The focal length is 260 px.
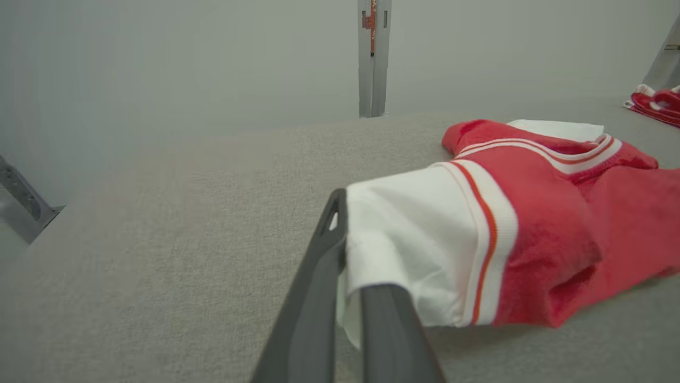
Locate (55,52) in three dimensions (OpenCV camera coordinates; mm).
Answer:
(-625, -287, 526)

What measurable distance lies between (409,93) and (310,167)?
54.3cm

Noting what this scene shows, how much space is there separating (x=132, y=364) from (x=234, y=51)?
62.5 cm

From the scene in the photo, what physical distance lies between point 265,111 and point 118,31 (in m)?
0.35

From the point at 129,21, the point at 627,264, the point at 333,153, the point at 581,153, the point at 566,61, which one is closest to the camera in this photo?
the point at 627,264

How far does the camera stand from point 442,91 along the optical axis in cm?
74.7

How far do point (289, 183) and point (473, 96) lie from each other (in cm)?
71.8

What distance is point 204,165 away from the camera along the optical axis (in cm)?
32.7

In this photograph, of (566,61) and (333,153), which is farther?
(566,61)

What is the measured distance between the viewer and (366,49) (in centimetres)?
65.0

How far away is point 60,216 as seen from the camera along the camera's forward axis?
28.3 cm

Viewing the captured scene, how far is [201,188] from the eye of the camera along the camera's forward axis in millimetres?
288

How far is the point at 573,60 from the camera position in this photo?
0.76 m

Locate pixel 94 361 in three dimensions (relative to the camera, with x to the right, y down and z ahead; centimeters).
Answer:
(-15.7, 11.4, 15.4)

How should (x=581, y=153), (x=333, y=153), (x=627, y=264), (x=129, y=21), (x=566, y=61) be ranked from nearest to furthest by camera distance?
(x=627, y=264), (x=581, y=153), (x=333, y=153), (x=129, y=21), (x=566, y=61)

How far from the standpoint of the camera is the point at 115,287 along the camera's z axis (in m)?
0.20

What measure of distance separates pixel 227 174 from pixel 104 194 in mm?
153

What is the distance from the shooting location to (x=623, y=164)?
0.21 metres

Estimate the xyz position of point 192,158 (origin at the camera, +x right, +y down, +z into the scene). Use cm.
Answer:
(-20.0, -3.4, 34.8)

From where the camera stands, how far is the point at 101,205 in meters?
0.29

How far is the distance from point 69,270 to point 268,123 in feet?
1.82

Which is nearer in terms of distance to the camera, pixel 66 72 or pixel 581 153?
pixel 581 153
